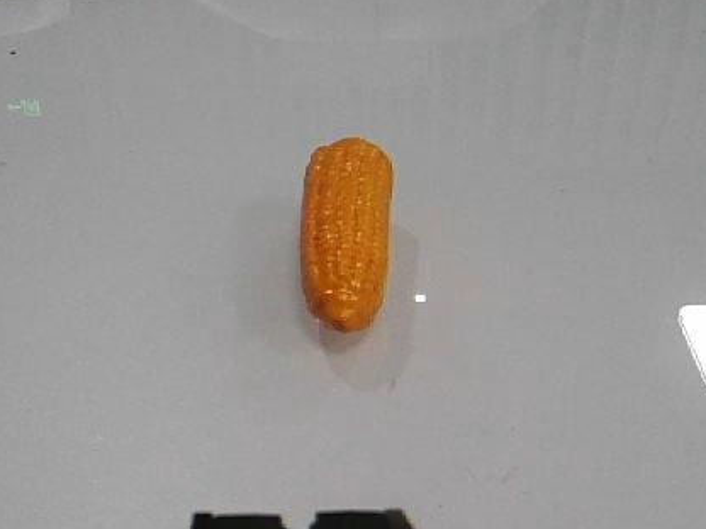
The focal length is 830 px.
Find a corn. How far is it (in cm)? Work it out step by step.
Pixel: (350, 173)
Edge pixels: (300, 231), (387, 235)
Span in pixels = √((387 − 300)² + (235 − 231)²) = 87 px
True span ≈ 4.0 cm
Distance = focal length × true span / span in pixels = 830 × 4.0 / 87 = 38.2 cm
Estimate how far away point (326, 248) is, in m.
0.368
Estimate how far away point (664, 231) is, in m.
0.424
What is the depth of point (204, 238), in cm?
45.1
